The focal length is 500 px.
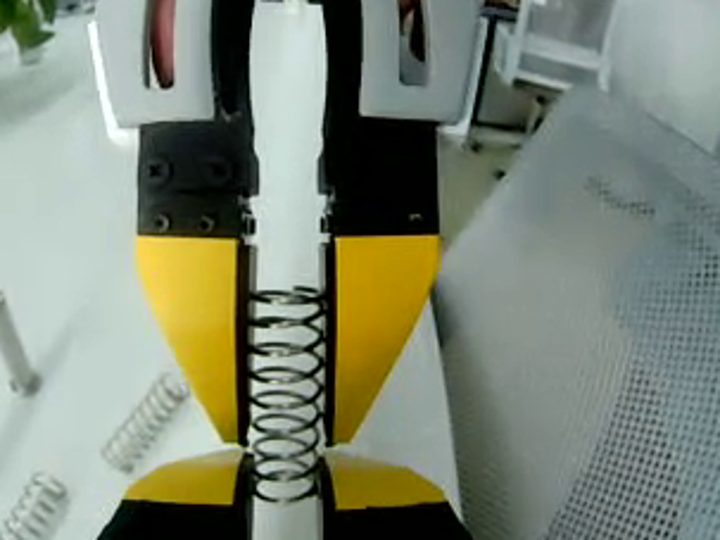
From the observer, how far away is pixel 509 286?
0.273 meters

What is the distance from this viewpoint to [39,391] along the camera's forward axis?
20.3cm

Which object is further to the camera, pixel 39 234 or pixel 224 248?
pixel 39 234

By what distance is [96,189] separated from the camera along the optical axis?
364 millimetres

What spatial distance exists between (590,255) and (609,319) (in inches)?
1.38

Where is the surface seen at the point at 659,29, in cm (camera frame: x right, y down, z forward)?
(123.1, -89.2, 157.0)

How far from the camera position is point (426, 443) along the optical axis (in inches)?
8.76

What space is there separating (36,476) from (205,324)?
14.2cm

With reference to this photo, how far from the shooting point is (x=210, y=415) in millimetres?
97

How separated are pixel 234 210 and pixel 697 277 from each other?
19.6 cm

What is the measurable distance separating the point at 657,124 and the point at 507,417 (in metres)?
0.162

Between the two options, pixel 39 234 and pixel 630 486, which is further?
pixel 39 234

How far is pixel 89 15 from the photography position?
1.137m

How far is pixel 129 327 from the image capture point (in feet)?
0.825

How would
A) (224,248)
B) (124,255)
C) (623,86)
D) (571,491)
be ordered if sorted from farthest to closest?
1. (623,86)
2. (124,255)
3. (571,491)
4. (224,248)

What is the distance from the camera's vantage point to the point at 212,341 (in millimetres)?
93

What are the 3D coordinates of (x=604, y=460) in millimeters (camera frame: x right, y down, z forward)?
(109, 82, 190)

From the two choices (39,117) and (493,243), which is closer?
(493,243)

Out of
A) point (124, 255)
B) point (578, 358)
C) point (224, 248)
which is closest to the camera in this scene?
point (224, 248)

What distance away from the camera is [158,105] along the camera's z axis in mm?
87

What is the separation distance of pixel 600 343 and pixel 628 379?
0.078 feet

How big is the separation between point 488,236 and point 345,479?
0.741ft

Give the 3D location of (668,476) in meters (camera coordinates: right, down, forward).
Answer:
(0.126, 0.082, 0.161)
